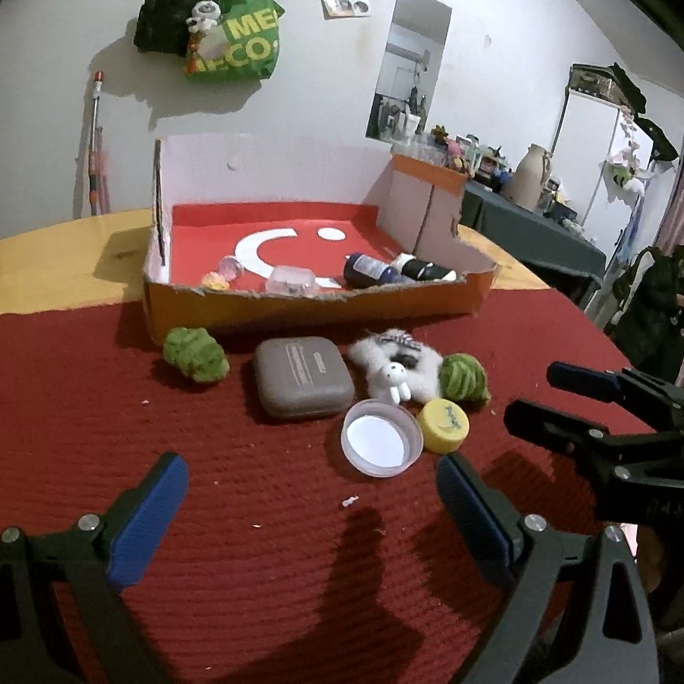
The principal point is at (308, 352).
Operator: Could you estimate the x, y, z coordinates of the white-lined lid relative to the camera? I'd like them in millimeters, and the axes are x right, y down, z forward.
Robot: 34, 36, 157
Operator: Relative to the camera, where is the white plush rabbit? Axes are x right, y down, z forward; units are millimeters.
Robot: 47, 2, 171
